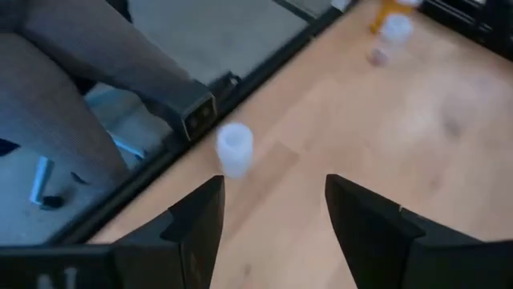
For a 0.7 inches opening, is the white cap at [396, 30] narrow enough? Nope
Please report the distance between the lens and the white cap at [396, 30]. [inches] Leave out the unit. 13.1
